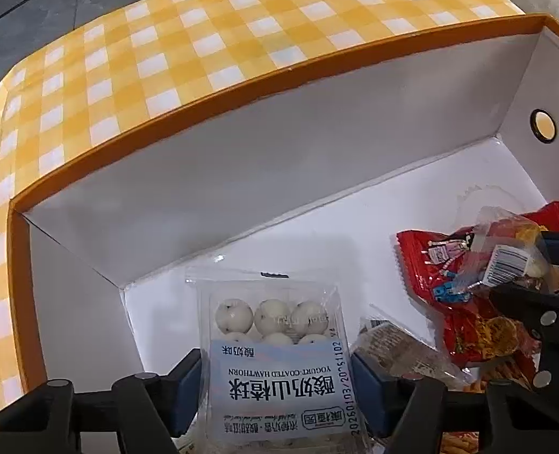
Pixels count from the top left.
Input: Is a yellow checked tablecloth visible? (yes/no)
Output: yes
